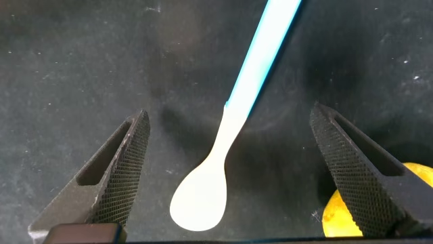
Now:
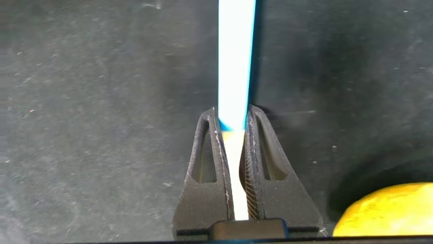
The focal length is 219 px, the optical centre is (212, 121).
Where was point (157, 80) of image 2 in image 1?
[159, 75]
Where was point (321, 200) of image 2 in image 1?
[311, 184]
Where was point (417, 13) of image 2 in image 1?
[385, 10]
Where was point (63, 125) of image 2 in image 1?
[77, 116]
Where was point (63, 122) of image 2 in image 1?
[76, 114]
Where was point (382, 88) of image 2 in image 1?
[360, 78]
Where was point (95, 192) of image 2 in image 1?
hidden
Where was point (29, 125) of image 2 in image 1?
[47, 117]
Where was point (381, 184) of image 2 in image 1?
hidden
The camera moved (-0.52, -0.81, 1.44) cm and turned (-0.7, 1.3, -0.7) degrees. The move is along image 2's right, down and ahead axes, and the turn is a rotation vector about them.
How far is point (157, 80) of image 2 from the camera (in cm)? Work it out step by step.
In image 1: (159, 75)
Lens distortion: small
Corrected for the turn = (159, 75) rotated by (0.7, -1.3, 0.7) degrees = (154, 71)
Disparity in y = 71 - 80 = -9 px, too small to triangulate
Depth: about 11.6 cm
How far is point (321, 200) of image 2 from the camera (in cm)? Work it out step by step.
In image 1: (311, 184)
Lens distortion: small
Corrected for the turn = (311, 184) rotated by (0.7, -1.3, 0.7) degrees = (304, 182)
Disparity in y = 182 - 200 = -18 px
Pixels from centre = 182 - 121 = 61 px
Depth = (focal length * move down - pixels from centre * move ahead) / disparity = (219 * (-0.81) - 61 * 1.44) / (-18) = (-177.39 - 87.84) / (-18) = -265.23 / (-18) = 14.7 cm
